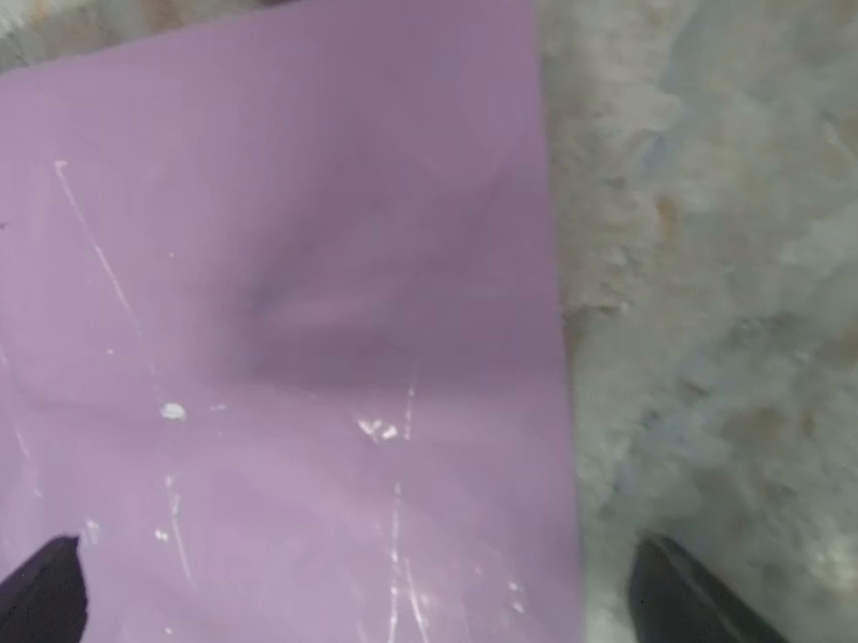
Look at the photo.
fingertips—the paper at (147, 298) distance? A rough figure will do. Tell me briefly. Close to 7cm.
